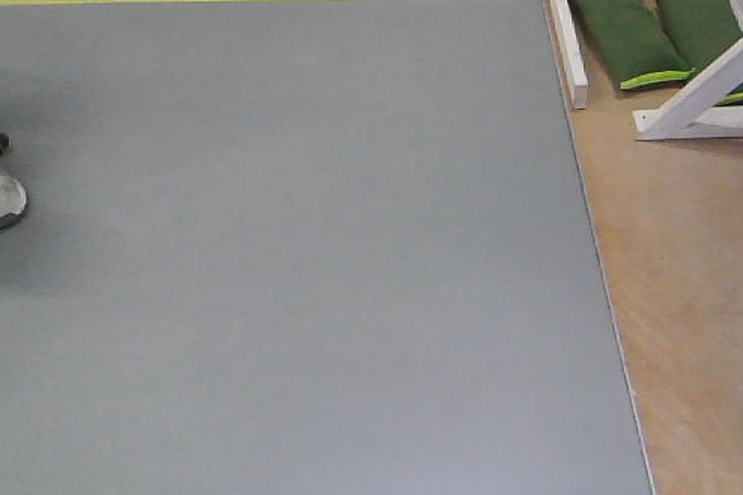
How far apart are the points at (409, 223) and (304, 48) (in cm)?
70.8
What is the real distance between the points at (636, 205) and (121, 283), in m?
1.157
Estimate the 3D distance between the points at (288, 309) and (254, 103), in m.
0.714
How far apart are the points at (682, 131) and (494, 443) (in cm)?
92.0
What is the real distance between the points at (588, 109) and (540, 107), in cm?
12.4
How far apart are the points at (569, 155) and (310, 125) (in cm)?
67.1
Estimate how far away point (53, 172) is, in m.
1.825
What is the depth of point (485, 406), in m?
1.389
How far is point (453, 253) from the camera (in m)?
1.633
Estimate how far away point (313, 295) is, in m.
1.568
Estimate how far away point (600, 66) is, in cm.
199.7
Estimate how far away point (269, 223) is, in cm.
169.2
